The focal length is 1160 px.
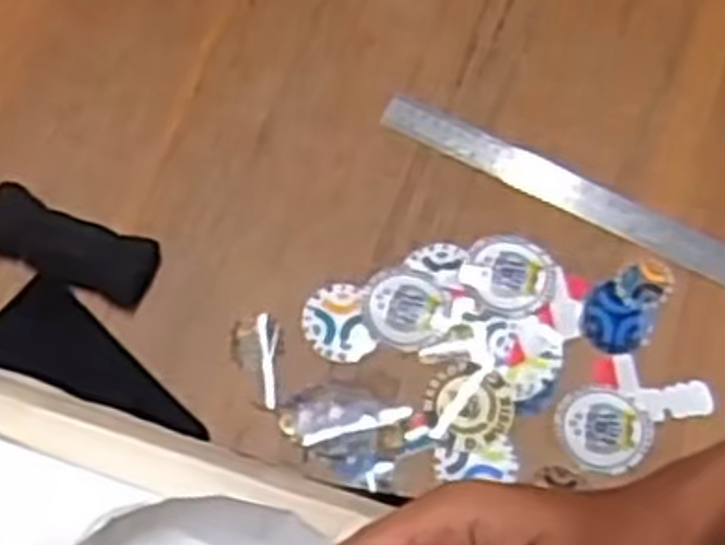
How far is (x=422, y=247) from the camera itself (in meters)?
0.82

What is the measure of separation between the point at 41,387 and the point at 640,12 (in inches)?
21.06

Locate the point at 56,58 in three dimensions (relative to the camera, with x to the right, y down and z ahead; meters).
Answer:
(-0.233, -0.163, 0.901)

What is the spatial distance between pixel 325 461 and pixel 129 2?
40.3 cm

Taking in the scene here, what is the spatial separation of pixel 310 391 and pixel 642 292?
9.49 inches

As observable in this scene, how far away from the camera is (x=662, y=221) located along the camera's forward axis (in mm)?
822

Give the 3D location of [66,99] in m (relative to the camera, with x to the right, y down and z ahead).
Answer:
(-0.223, -0.130, 0.888)

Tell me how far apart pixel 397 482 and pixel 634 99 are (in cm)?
33.9

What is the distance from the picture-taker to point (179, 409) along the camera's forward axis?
0.79m

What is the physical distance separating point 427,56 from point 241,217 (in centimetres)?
18.6

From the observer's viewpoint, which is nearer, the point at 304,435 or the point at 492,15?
the point at 304,435

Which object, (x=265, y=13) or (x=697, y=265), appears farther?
(x=265, y=13)

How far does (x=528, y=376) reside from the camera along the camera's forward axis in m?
0.79

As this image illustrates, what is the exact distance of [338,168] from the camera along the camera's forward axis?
0.85 m

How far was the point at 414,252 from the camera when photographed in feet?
2.70

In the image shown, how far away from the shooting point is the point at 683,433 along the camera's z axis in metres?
0.77

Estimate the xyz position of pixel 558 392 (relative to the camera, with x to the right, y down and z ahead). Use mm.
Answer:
(133, 82, 782)

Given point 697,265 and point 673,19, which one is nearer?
point 697,265

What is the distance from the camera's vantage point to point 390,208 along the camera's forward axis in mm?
839

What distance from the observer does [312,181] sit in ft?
2.79

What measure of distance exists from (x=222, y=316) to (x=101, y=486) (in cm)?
22.6
